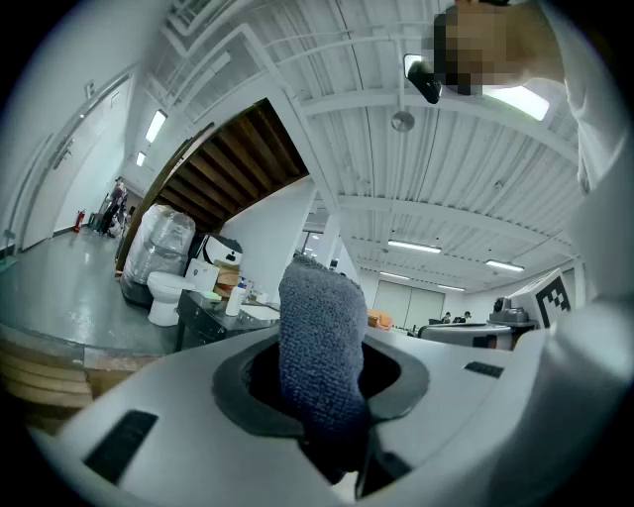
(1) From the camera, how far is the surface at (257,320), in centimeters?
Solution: 73.8
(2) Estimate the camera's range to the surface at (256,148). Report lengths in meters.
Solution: 1.598
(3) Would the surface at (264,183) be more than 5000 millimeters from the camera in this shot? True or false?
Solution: false
